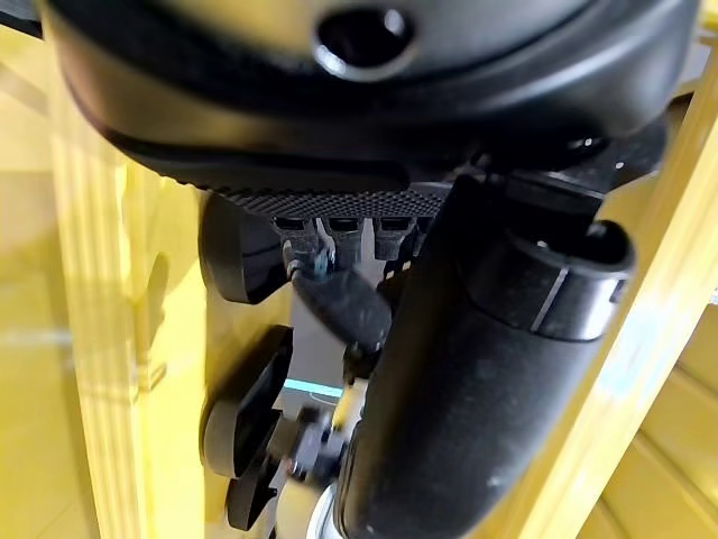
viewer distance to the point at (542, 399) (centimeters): 6.2
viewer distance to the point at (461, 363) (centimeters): 6.1
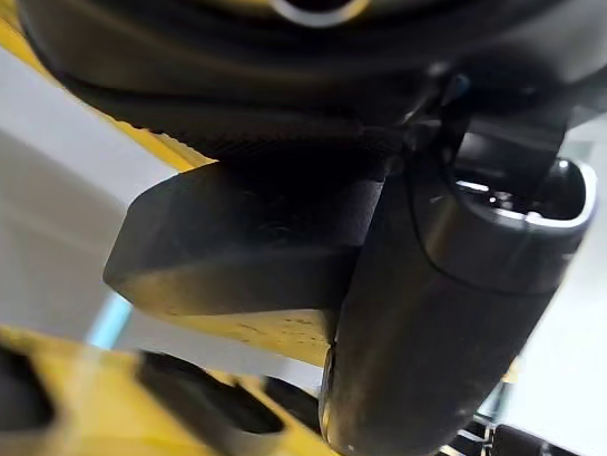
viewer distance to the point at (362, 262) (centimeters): 7.0
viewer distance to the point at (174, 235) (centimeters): 9.7
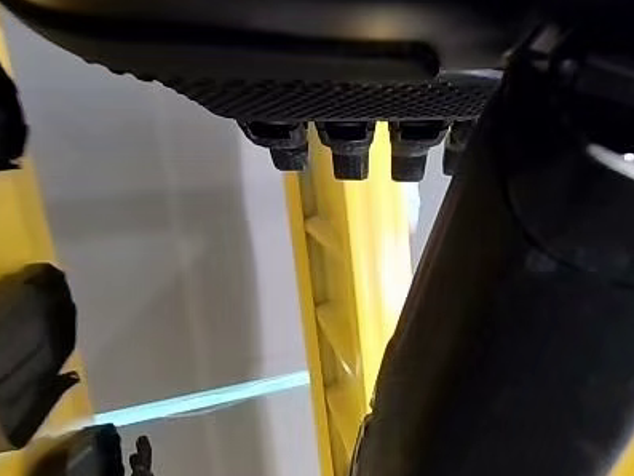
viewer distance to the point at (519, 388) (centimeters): 6.5
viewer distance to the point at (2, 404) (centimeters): 48.0
